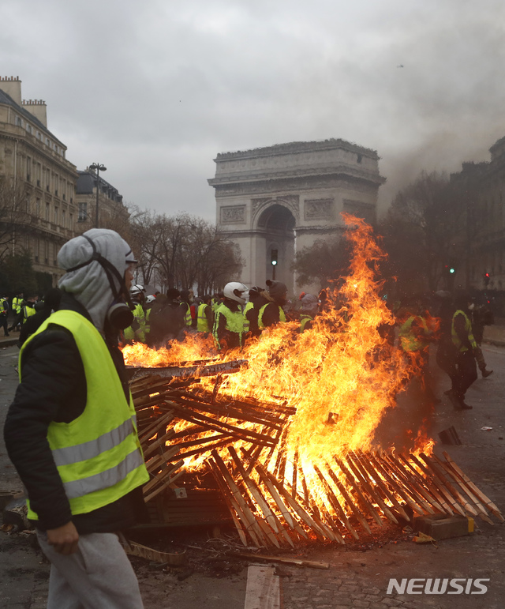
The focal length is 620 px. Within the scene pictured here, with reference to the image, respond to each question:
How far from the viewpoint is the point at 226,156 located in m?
65.0

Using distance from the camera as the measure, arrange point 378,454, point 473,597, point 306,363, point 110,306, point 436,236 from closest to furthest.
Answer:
point 110,306, point 473,597, point 378,454, point 306,363, point 436,236

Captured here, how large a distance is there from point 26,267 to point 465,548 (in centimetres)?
3708

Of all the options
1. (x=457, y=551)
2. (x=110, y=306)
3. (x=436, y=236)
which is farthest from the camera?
(x=436, y=236)

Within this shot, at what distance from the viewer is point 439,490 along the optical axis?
4977 mm

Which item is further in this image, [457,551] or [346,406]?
[346,406]

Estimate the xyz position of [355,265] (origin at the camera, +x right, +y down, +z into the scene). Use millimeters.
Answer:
(1656, -622, 10047)

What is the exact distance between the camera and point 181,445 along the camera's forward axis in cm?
471

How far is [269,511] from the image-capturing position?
4.40 metres

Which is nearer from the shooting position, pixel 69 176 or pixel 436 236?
pixel 436 236

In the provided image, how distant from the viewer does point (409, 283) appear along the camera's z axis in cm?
3200

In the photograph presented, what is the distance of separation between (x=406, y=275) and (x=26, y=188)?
2840 centimetres

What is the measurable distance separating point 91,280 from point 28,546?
2.77 metres

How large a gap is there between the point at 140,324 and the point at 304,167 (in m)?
52.1

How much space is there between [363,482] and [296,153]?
60056 millimetres

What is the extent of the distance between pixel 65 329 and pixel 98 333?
16 cm

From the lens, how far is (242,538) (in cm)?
425

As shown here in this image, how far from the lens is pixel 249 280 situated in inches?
2539

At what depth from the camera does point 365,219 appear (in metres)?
38.7

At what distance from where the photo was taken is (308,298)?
1115 centimetres

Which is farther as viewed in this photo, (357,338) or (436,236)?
(436,236)

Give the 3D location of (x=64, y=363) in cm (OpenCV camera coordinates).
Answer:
(-64, 20, 212)

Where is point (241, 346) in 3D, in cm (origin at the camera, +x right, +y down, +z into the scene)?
(-17, 63, 935)
